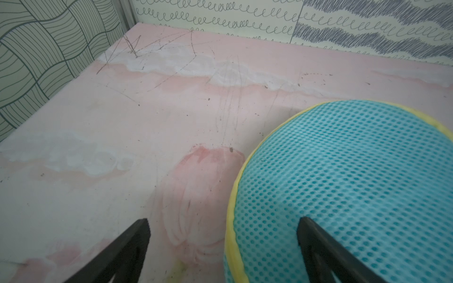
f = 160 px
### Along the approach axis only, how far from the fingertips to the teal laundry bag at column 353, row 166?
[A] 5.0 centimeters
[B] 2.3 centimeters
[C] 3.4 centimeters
[B]

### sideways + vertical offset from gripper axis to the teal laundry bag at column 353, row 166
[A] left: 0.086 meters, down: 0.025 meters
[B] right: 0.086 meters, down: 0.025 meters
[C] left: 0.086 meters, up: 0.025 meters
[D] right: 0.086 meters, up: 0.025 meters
[D]

